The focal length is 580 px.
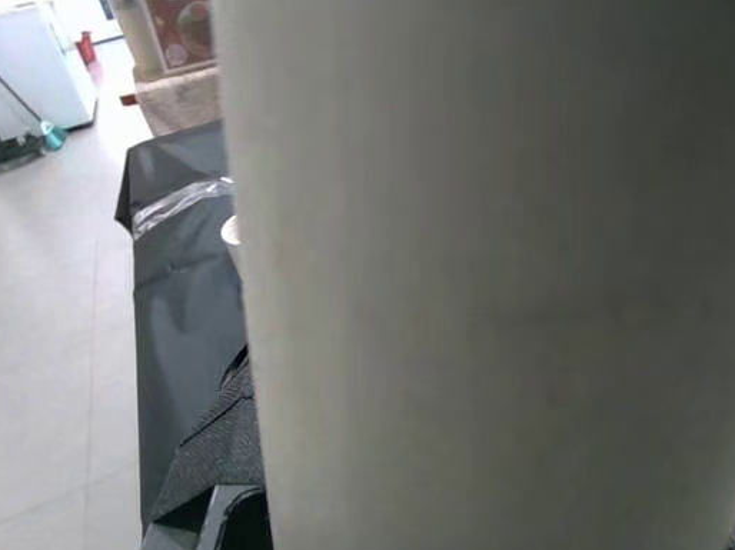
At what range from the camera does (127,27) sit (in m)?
0.922

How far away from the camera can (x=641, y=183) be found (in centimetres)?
4.2

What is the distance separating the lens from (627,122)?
0.135 ft

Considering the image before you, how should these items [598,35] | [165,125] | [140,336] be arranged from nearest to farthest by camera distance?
[598,35] → [140,336] → [165,125]

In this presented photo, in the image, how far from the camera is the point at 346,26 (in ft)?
0.138

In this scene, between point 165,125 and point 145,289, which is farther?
point 165,125

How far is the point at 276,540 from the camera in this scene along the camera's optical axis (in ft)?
0.218

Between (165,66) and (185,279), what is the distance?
690 mm

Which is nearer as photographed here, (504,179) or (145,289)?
(504,179)

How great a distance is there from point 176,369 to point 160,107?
2.427ft

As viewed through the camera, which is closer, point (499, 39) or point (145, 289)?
point (499, 39)

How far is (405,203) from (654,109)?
1.9 centimetres

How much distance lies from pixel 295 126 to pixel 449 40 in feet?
0.046

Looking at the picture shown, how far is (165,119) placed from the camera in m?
0.960

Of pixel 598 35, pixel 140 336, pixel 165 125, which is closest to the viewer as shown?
pixel 598 35

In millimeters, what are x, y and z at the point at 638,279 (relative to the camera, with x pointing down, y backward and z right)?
(0, -45, 21)

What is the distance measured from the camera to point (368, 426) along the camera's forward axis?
54mm

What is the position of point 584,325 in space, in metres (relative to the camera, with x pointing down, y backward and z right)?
(0.004, -0.046, 0.018)

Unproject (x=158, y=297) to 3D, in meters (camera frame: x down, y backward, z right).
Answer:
(0.015, -0.399, -0.145)

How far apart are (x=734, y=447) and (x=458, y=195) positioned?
36mm

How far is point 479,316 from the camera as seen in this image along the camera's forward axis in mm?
47

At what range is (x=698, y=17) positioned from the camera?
39mm
